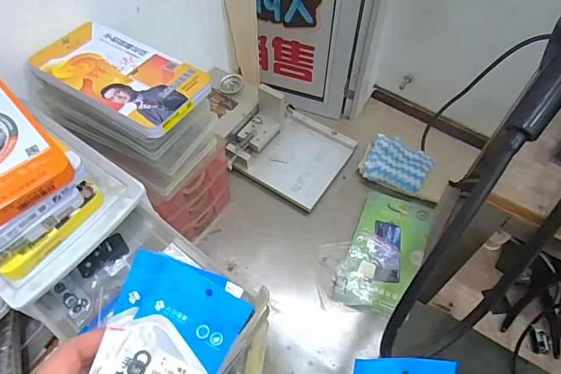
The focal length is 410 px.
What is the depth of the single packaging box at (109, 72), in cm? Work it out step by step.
Edges: (52, 42), (188, 112)
True size ≈ 17.6 cm
Size in pixels = √((188 - 52)² + (112 - 42)²) = 153 px
Depth = focal length · true size / size in pixels = 410 · 17.6 / 153 = 47.2 cm
